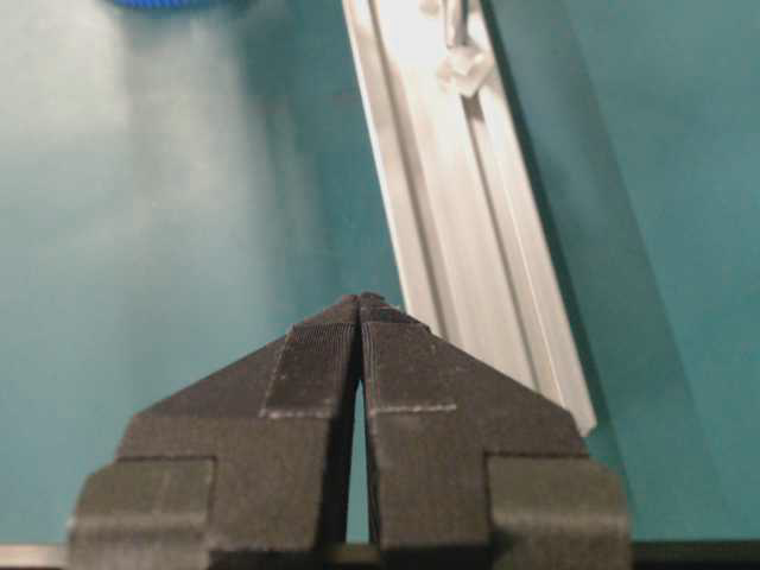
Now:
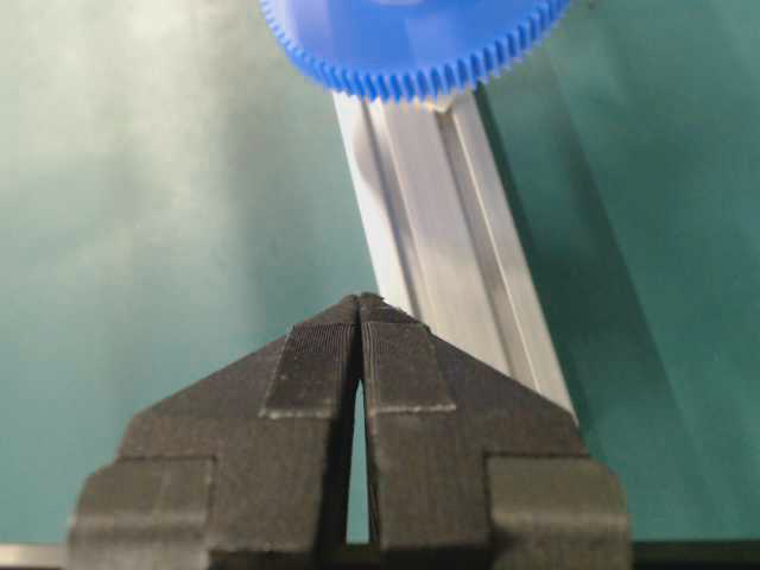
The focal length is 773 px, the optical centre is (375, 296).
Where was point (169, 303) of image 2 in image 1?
[187, 282]
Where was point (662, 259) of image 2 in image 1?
[686, 253]
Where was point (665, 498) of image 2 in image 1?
[679, 495]
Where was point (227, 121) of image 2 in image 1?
[247, 95]
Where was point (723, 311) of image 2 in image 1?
[747, 309]
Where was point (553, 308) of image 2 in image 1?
[575, 300]
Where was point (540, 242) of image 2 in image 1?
[564, 232]
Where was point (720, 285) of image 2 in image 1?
[744, 282]
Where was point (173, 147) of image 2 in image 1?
[192, 121]
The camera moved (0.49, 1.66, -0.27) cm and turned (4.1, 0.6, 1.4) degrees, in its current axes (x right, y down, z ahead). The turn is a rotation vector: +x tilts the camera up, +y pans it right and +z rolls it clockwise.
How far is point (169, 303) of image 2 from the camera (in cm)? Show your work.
Same point in image 1: (187, 282)
Lens distortion: small
Without the rotation = (187, 282) rotated by (-4.1, -0.6, -1.4) degrees = (179, 342)
Parallax in y = 342 - 303 = 39 px
Pixels from centre = 342 - 296 = 46 px
Depth = (focal length × move down - pixels from centre × move ahead) / parallax = (773 × 1.66 - 46 × (-0.27)) / 39 = (1283.18 - (-12.42)) / 39 = 1295.6 / 39 = 33.2 cm
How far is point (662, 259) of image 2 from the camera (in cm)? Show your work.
Same point in image 1: (686, 253)
Lens distortion: small
Without the rotation = (686, 253) rotated by (-4.1, -0.6, -1.4) degrees = (676, 301)
Parallax in y = 301 - 259 = 42 px
Pixels from centre = 301 - 296 = 5 px
Depth = (focal length × move down - pixels from centre × move ahead) / parallax = (773 × 1.66 - 5 × (-0.27)) / 42 = (1283.18 - (-1.35)) / 42 = 1284.53 / 42 = 30.6 cm
